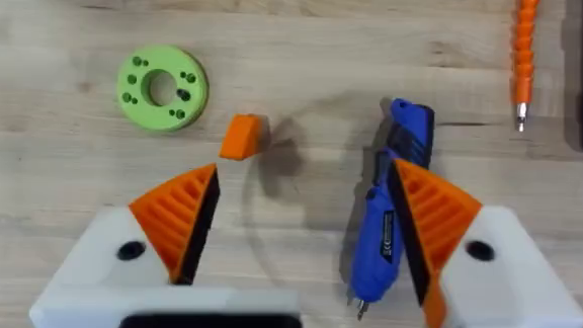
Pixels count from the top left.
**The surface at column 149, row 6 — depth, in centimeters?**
38.8 centimeters

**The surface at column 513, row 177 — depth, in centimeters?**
39.2 centimeters

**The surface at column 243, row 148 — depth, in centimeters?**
31.4 centimeters

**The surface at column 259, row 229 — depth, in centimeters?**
40.6 centimeters

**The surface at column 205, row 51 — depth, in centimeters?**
39.0 centimeters

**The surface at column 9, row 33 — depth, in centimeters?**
39.5 centimeters

